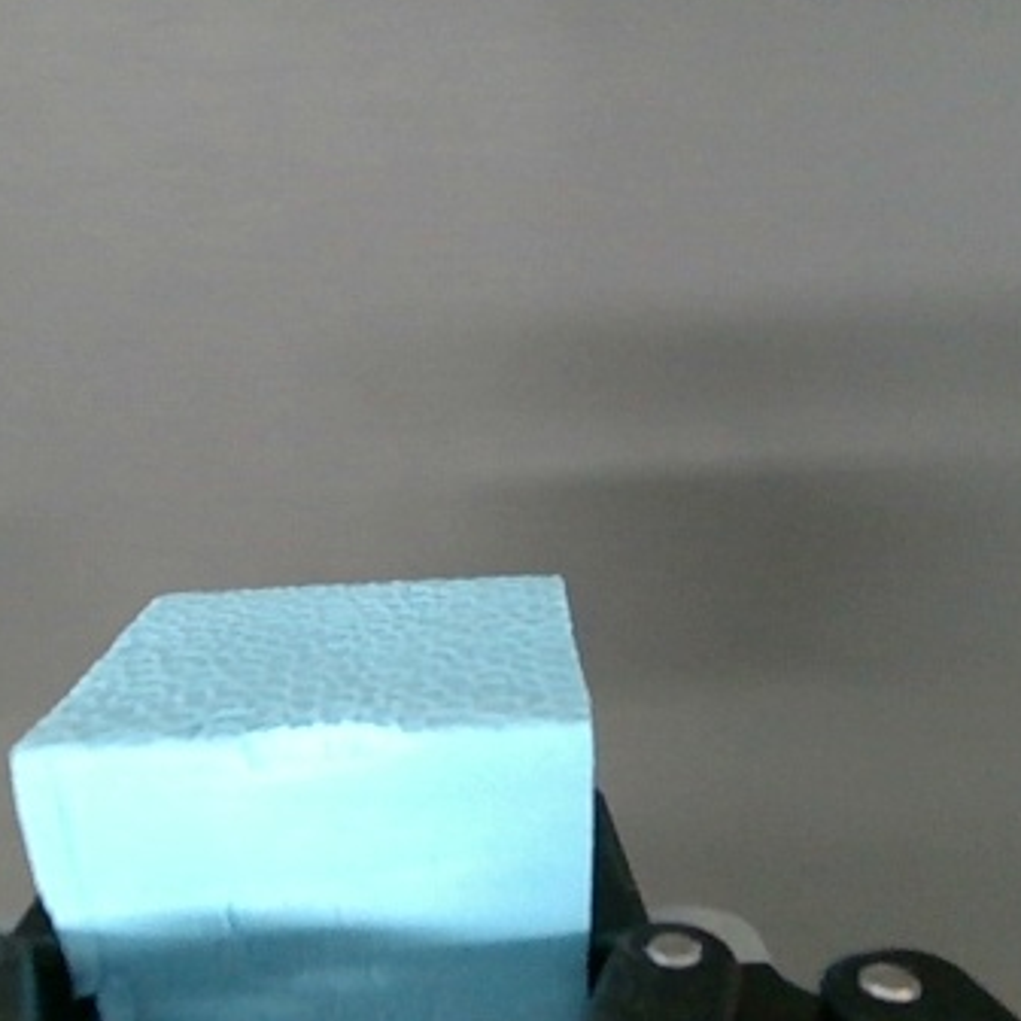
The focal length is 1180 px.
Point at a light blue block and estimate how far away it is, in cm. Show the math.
Pixel: (305, 806)
Endpoints: (40, 894), (589, 868)
Span in pixels = sqrt((589 - 40)^2 + (894 - 868)^2) = 550 px
Actual span ≈ 5.6 cm
Distance from the camera = focal length * actual span / span in pixels = 1180 * 5.6 / 550 = 12.0 cm
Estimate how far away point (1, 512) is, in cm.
38.5
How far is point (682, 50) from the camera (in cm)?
33.9
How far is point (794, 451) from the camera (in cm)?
36.9
